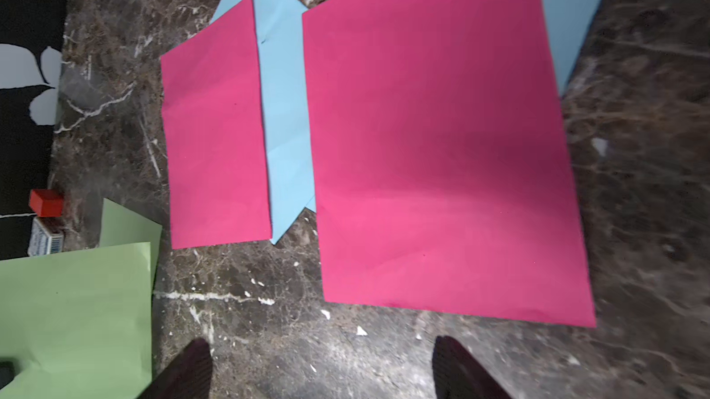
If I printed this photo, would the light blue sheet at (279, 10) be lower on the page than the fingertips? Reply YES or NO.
NO
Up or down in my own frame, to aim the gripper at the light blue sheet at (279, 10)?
up
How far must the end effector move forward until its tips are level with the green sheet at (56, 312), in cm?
about 12.1 cm
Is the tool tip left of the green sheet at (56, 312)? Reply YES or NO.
NO
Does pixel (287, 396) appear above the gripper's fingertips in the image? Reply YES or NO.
NO
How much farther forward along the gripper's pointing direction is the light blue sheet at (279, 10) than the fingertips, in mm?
about 228 mm
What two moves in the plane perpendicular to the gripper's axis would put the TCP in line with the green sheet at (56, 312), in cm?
left: 23.0 cm and down: 12.7 cm
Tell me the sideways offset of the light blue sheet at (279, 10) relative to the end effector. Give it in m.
left: 0.036 m
